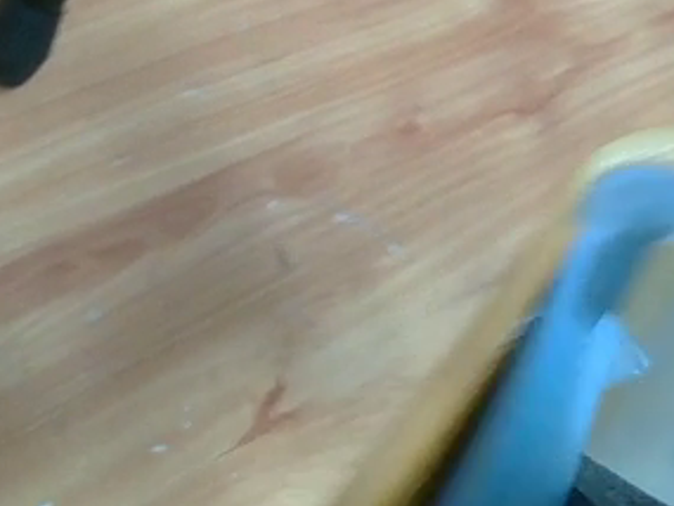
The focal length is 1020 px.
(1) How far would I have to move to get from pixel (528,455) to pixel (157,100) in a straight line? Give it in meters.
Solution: 0.210
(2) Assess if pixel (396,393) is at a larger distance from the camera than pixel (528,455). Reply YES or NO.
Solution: YES
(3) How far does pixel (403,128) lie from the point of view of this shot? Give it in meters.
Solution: 0.347
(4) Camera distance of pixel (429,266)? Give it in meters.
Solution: 0.342
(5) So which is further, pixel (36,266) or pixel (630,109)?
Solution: pixel (630,109)
